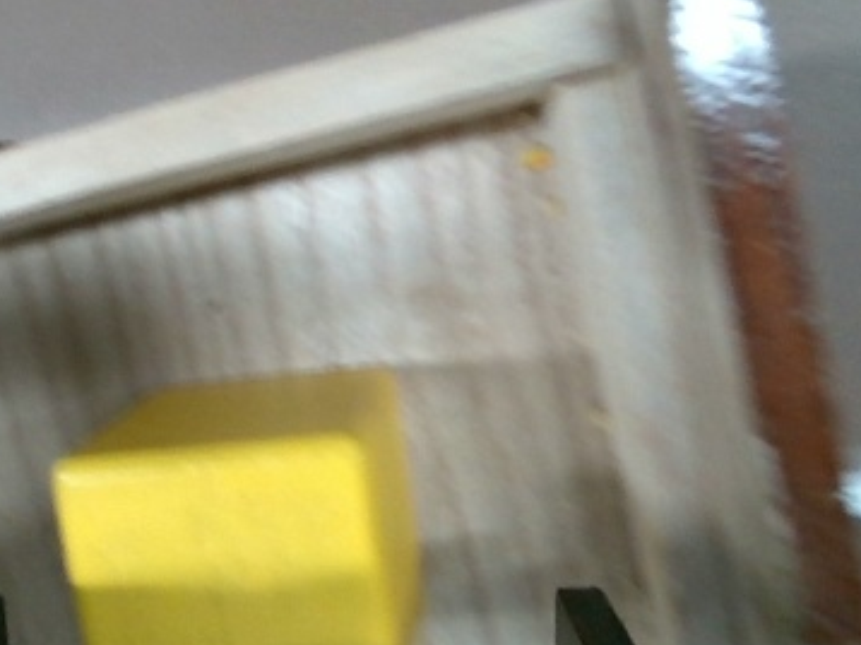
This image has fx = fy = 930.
Taken left-right from the claw, the block is located 0.4 cm to the left.
To line the gripper up with the block in its own frame, it must move 2.2 cm up.
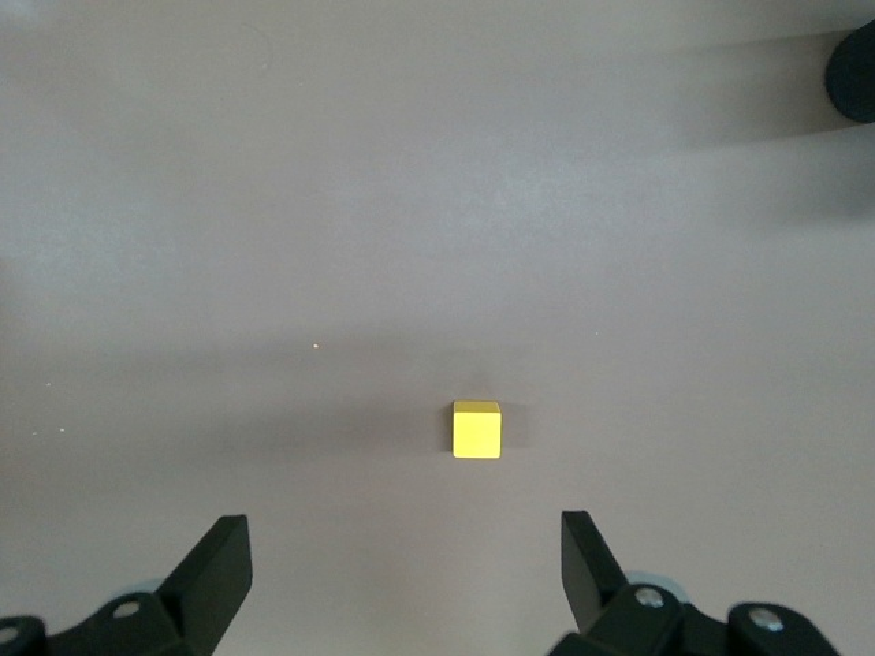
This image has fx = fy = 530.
Taken left-right from the claw, the block is located 5.3 cm to the right.
